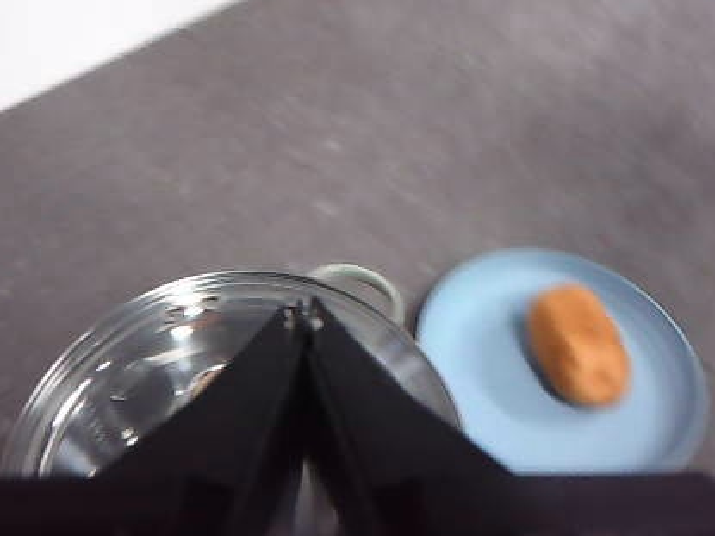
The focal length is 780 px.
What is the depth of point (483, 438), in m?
0.547
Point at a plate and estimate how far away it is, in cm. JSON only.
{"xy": [471, 330], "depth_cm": 61.2}
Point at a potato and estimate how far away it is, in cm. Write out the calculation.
Position in the image: (574, 338)
Edge pixels: (548, 289), (605, 403)
Apparent size = √((605 − 548)² + (403 − 289)²) = 127 px
Actual size ≈ 8.8 cm
Depth = focal length × actual size ÷ apparent size = 780 × 8.8 ÷ 127 = 54.0 cm
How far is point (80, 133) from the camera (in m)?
0.807
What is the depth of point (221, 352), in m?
0.493
